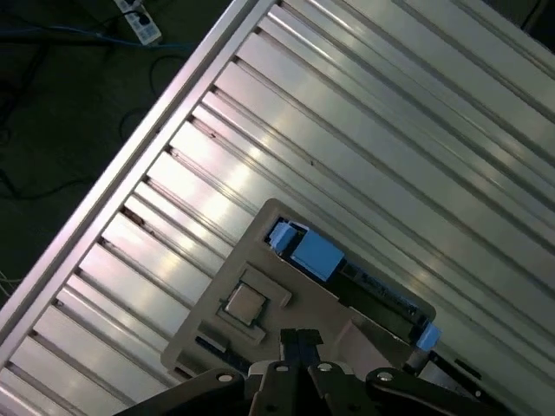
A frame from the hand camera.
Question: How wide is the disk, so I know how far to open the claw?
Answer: 0.026 m

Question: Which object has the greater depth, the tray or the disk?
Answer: the tray

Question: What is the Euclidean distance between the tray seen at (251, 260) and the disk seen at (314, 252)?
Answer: 0.158 m

